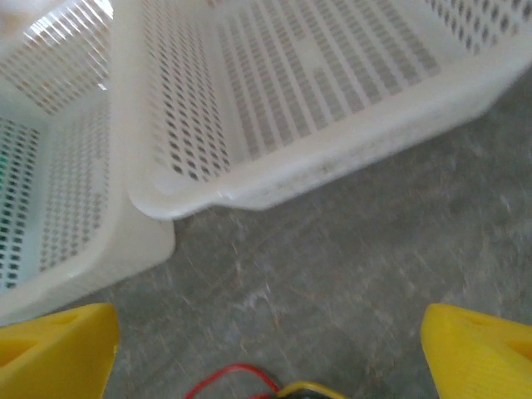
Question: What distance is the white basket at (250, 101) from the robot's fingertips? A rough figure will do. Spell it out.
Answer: Two hundred fifty-nine millimetres.

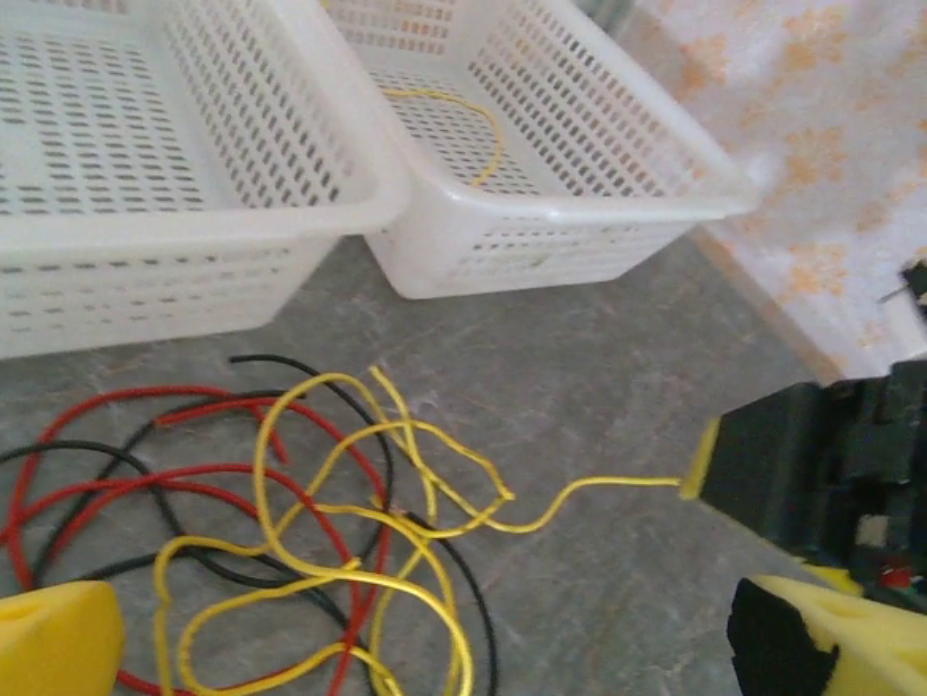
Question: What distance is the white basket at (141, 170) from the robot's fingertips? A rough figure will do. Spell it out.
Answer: Three hundred thirty-eight millimetres.

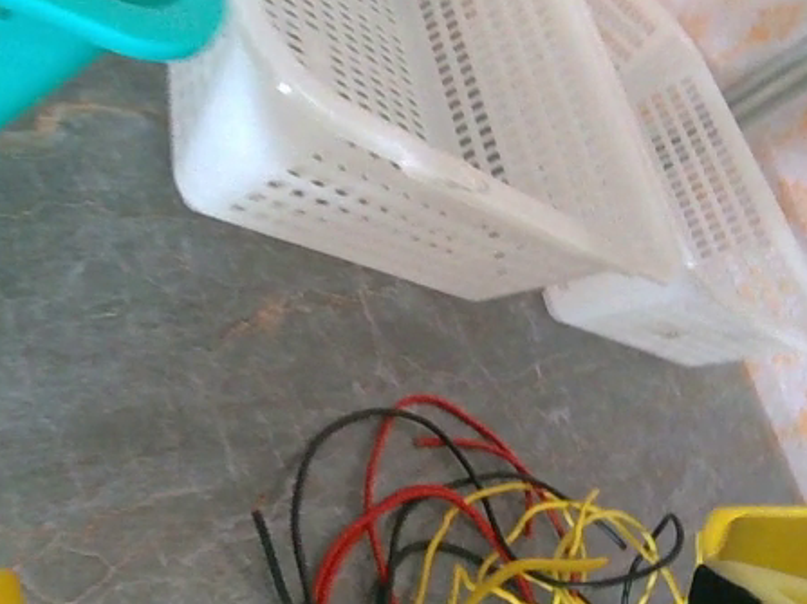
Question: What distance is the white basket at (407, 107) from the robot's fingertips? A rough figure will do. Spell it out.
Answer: Three hundred ninety-seven millimetres.

